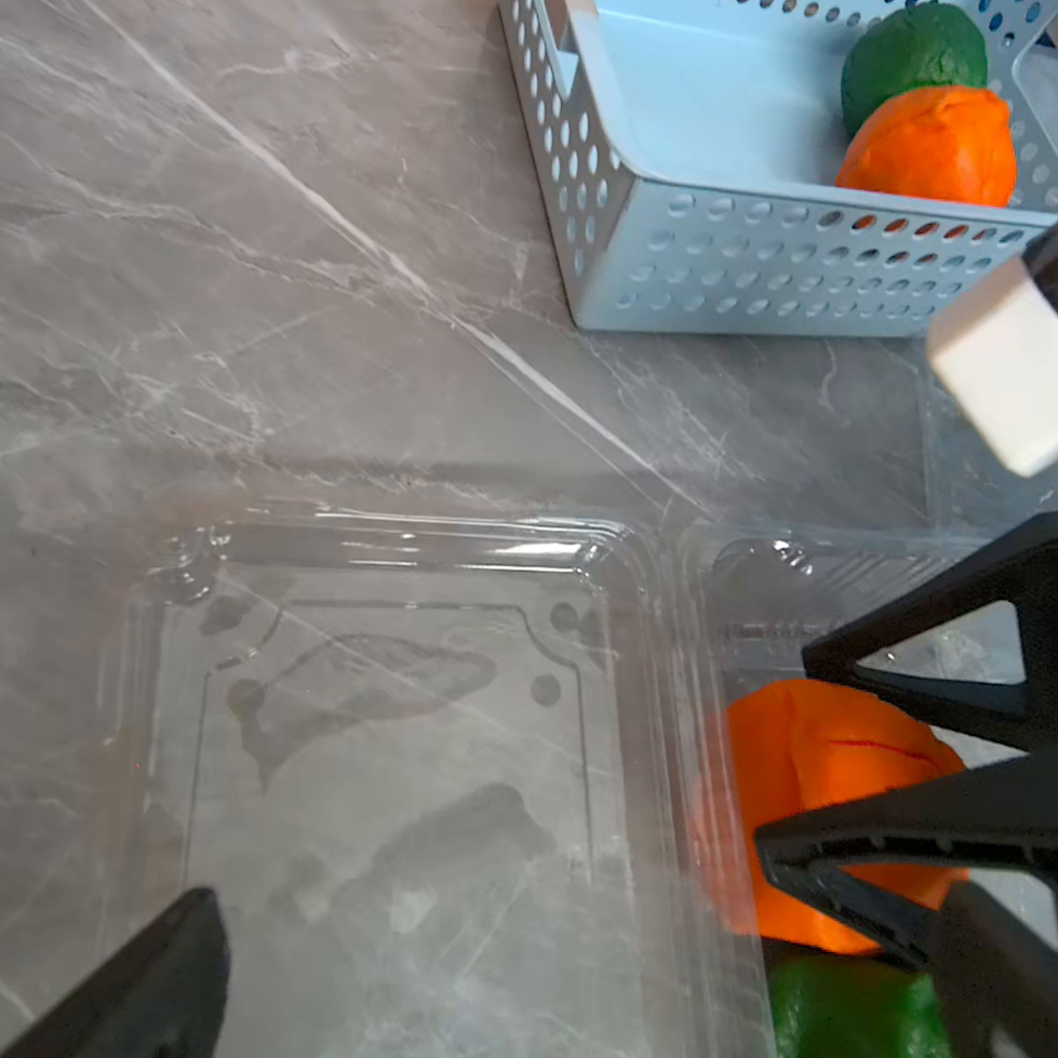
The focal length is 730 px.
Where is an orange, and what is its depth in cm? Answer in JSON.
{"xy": [929, 148], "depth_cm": 31.4}
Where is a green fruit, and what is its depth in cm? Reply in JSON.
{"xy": [923, 49], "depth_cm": 35.5}
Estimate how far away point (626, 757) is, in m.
0.227
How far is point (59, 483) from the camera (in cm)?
20.6
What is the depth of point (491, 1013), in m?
0.189
